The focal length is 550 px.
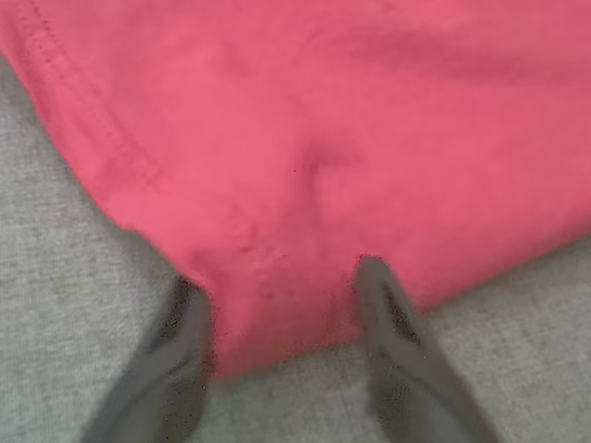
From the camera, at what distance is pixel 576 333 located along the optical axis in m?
0.122

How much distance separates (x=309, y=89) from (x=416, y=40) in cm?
4.2

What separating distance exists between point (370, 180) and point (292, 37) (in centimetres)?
6.2

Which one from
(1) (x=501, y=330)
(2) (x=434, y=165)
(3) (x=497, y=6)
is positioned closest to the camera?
(1) (x=501, y=330)

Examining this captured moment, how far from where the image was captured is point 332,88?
0.534ft

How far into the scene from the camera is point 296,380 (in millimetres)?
107

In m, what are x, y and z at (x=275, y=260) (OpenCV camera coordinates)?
(-0.004, 0.007, 0.104)

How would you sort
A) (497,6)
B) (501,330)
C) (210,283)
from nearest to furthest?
1. (210,283)
2. (501,330)
3. (497,6)

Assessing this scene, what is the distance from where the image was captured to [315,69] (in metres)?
0.167

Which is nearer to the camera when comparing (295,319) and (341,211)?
(295,319)

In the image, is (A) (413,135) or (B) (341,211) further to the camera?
(A) (413,135)

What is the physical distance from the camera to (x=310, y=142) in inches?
5.46

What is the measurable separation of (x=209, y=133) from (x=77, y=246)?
0.040 metres

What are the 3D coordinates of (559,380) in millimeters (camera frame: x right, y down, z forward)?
(55, 33, 115)

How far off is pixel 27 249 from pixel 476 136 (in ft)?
0.383

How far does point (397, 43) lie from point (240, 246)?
103mm

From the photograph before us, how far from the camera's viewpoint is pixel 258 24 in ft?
0.564

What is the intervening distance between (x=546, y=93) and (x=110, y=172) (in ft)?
0.427

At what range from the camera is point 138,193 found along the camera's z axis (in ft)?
0.391

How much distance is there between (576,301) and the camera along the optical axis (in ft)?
0.418

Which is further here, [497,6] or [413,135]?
[497,6]

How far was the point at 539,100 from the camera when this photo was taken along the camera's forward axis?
167 millimetres

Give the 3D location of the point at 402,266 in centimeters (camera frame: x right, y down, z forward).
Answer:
(2.3, 1.0, 12.0)
